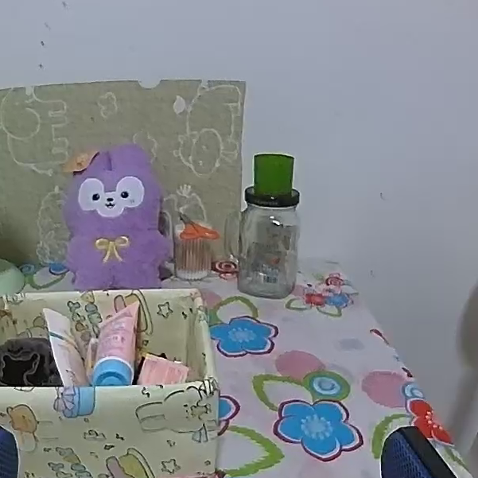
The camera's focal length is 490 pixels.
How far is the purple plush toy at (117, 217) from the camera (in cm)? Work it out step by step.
Actual size: about 13.1 cm
Endpoints: (66, 222), (159, 214)
Size in the image = sqrt((159 - 66)^2 + (222 - 214)^2) = 93 px
Distance from the camera = focal length * actual size / size in the image = 490 * 13.1 / 93 = 69.0 cm
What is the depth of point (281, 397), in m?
0.467
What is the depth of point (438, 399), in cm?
93.5
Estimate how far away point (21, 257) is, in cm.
77.7
